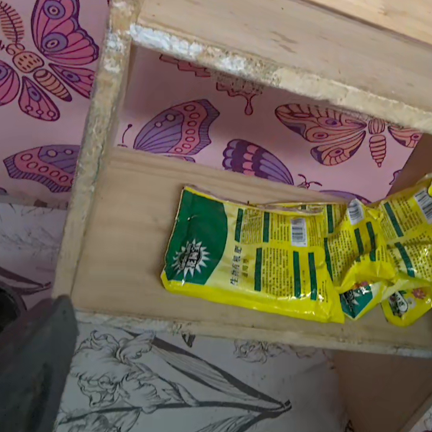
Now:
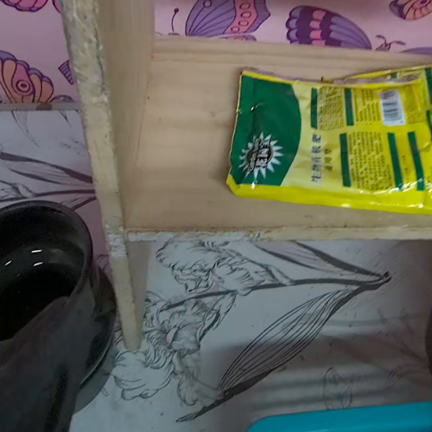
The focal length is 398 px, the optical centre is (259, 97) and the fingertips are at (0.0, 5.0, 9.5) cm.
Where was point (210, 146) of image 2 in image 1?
[149, 245]
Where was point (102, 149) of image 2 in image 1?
[77, 229]
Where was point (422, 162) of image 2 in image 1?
[317, 277]
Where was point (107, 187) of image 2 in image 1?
[69, 263]
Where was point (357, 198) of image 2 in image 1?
[264, 302]
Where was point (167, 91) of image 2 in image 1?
[118, 194]
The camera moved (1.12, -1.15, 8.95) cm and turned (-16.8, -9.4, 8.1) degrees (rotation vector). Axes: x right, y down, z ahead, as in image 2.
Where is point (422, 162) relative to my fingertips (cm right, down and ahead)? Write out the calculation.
Same point in image 1: (317, 277)
Lens distortion: small
Corrected for the turn = (317, 277) rotated by (16.8, 9.4, -8.1) degrees = (395, 140)
Disparity in x = 395 - 422 = -27 px
Pixels from centre = 395 - 259 = 136 px
Depth = (focal length · move right - pixels from centre · move ahead) / disparity = (398 · 1.12 - 136 · 8.95) / (-27) = (445.76 - 1217.2) / (-27) = -771.44 / (-27) = 28.6 cm
Right of the camera ≈ 11.8 cm
Down from the camera ≈ 4.4 cm
Offset = (right, down, depth) - fingertips = (11.8, 4.4, 28.6) - (0.0, 5.0, 9.5) = (11.8, -0.6, 19.1) cm
Is that point where the fingertips would close? no
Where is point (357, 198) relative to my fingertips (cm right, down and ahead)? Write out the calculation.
Same point in image 1: (264, 302)
Lens distortion: small, but non-square pixels can throw off triangulation
Depth ≈ 26.8 cm
Right of the camera ≈ 6.6 cm
Down from the camera ≈ 6.4 cm
Offset = (right, down, depth) - fingertips = (6.6, 6.4, 26.8) - (0.0, 5.0, 9.5) = (6.6, 1.4, 17.3) cm
Is that point where the fingertips would close? no
